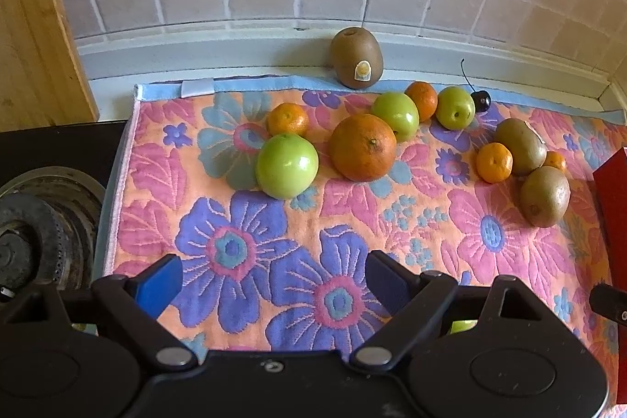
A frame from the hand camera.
### With x increasing toward the image's left edge, which of the gas burner at (x=33, y=231) or the green apple at (x=288, y=159) has the larger x?
the gas burner

### Pulling the wooden board at (x=28, y=64) to centre it in the picture: is the trailing edge its left or right side?
left

### In Hebrew reading order, which of the green apple at (x=288, y=159) or the green round fruit at (x=456, y=107) would be read last?
the green apple

### If you cut the picture in two and binned the half without the gas burner at (x=33, y=231), which half, left or right, did you bin?
right

### If this photo were rotated 180 degrees, would the green round fruit at (x=456, y=107) end up right of centre?
no

